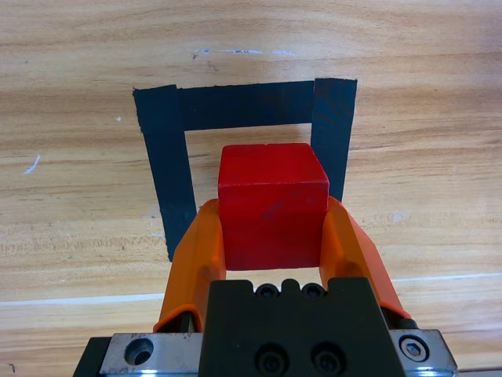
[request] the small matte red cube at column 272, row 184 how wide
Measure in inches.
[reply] 1.5 inches
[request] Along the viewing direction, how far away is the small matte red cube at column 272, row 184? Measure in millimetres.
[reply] 108 millimetres
